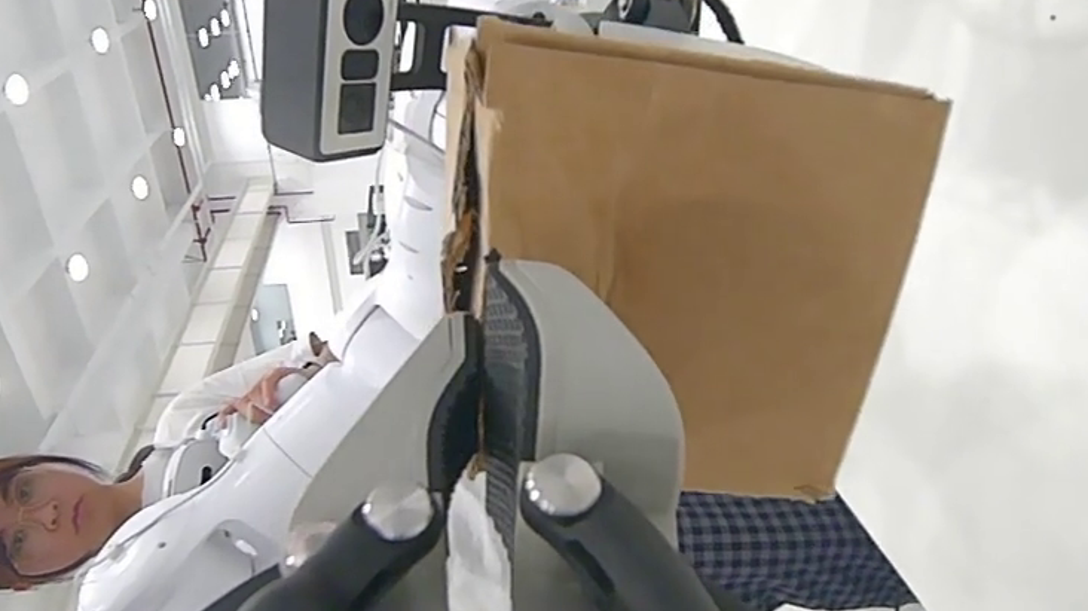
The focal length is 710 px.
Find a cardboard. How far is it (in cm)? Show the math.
Location: (739, 201)
Opposite edges: (451, 206), (893, 310)
Apparent span = sqrt((893 - 451)**2 + (310 - 206)**2) = 454 px
Real span ~ 10.3 cm
Depth = focal length * real span / apparent span = 710 * 10.3 / 454 = 16.1 cm
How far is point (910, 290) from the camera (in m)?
0.42
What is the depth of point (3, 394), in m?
4.70
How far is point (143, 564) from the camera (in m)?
0.53
